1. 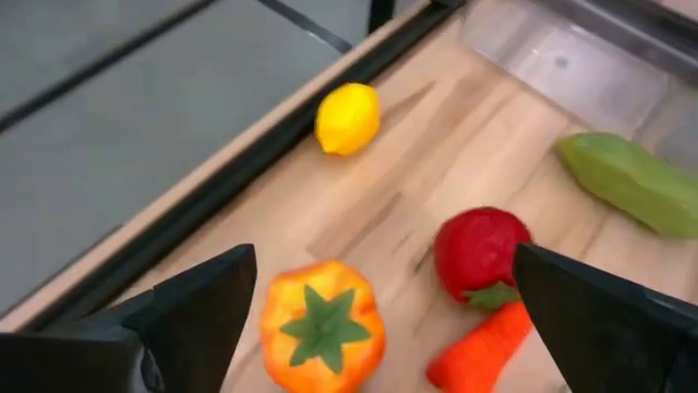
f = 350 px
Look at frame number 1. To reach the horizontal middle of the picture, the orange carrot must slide left.
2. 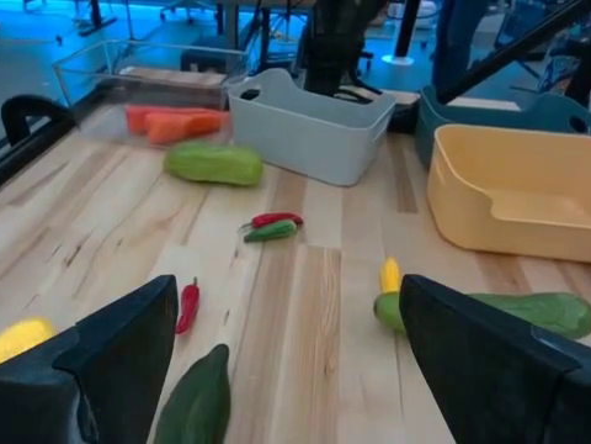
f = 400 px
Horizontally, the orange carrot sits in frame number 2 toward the left.
